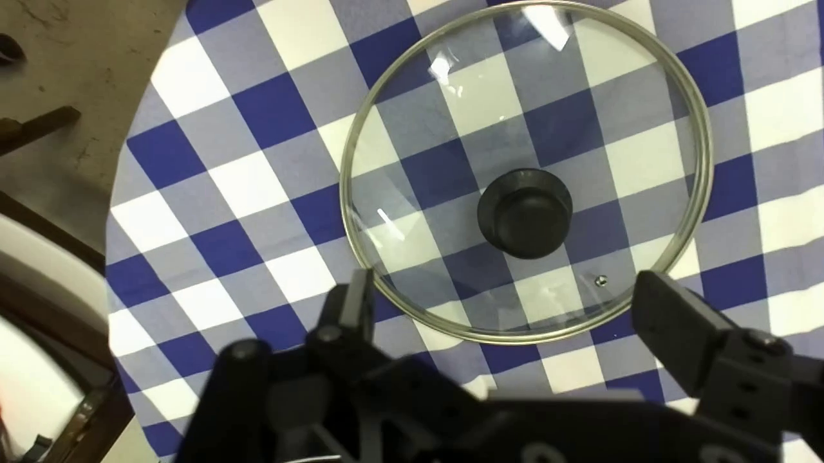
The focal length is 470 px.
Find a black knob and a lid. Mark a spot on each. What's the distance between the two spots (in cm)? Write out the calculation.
Black knob: pixel (531, 219), depth ≈ 27.4 cm
Lid: pixel (527, 154), depth ≈ 31.4 cm
Gap across the image ≈ 4.5 cm
Depth gap = 31.4 − 27.4 = 4.0 cm
Total distance = √(gap across the image² + depth gap²) = √(4.5² + 4.0²) = 6.0 cm
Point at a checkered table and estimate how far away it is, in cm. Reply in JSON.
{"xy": [213, 282], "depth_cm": 37.9}
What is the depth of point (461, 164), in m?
0.320
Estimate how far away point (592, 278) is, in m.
0.348
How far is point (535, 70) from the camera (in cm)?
29.2
